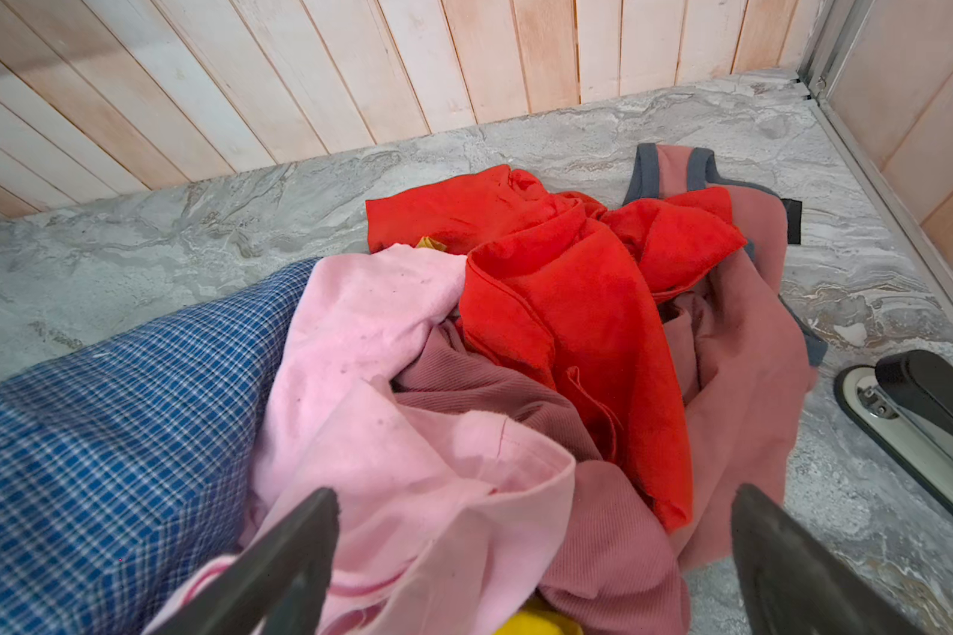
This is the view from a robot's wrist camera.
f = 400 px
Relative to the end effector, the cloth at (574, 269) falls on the right.
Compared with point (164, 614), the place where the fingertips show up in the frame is higher.
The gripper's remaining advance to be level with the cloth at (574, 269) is 169 millimeters.
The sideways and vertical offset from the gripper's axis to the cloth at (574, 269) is 29 millimeters right and 23 millimeters down.
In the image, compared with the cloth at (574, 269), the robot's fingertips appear lower.
